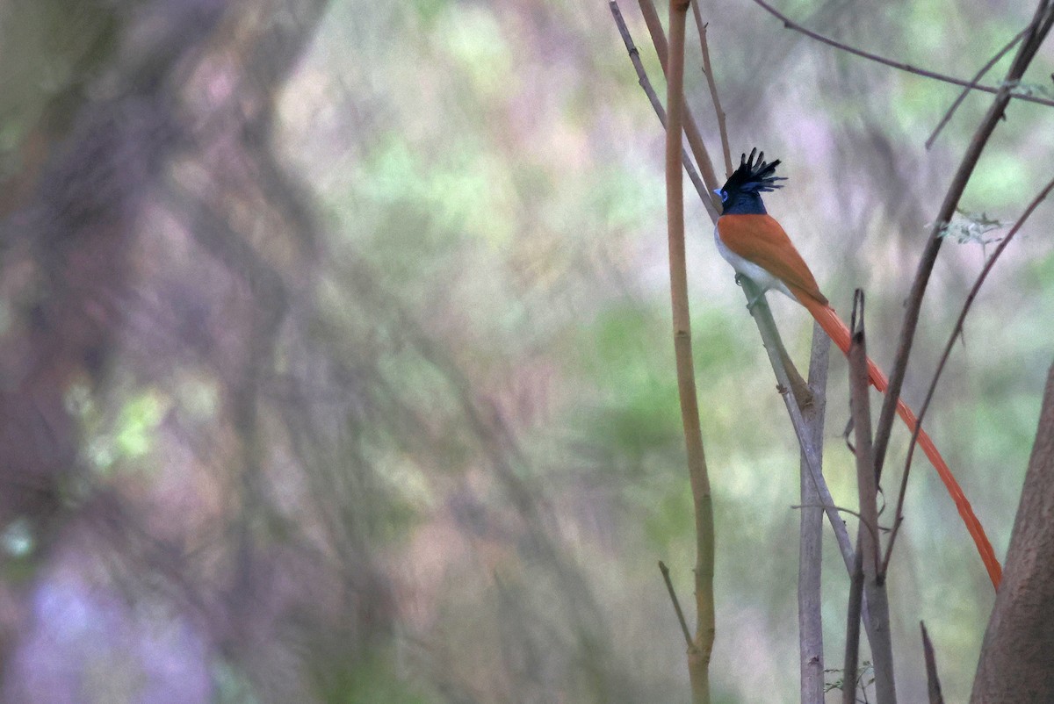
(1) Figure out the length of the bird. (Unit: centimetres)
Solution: 36.0
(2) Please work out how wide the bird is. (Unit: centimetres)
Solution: 5.5
